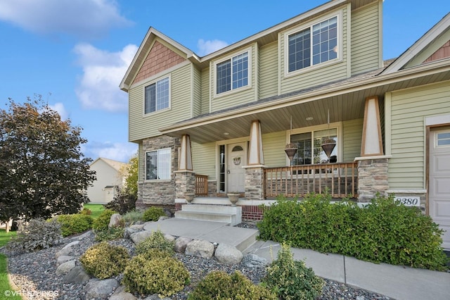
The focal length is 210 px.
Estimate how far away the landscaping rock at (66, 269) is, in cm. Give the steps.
Endpoints: (56, 274), (74, 260)
Real size ≈ 43.3 cm
Size in pixels = √((74 - 56)² + (274 - 260)²) = 23 px
Depth = focal length × real size / size in pixels = 210 × 43.3 / 23 = 395.3 cm
